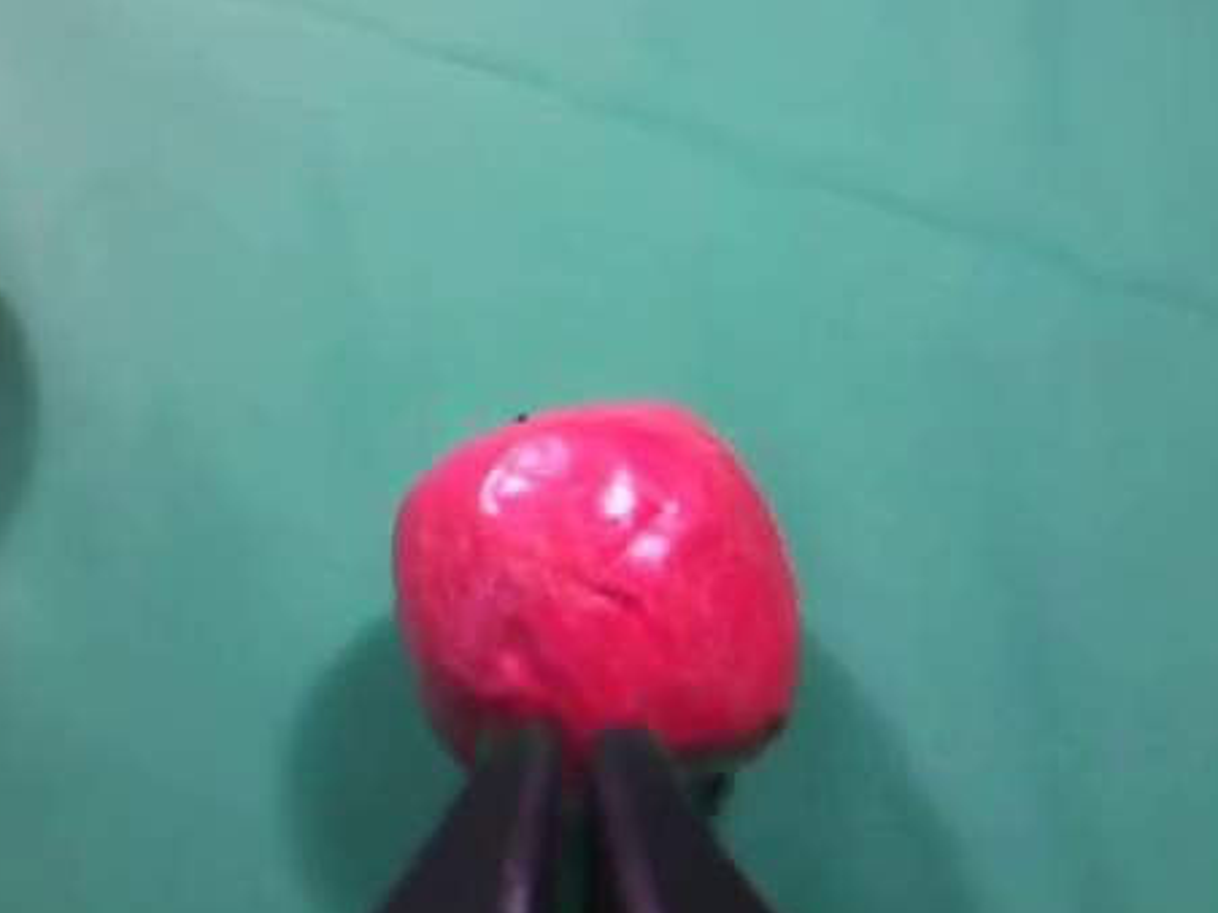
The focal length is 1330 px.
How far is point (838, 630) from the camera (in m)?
0.285
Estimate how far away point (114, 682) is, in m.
0.306
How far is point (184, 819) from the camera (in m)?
0.291
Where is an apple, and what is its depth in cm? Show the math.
Position in the image: (595, 579)
Edge pixels: (398, 587), (795, 587)
Size in the image = 795 - 398 = 397 px
Physical size ~ 7.1 cm
Depth = focal length * physical size / size in the image = 1330 * 7.1 / 397 = 23.8 cm
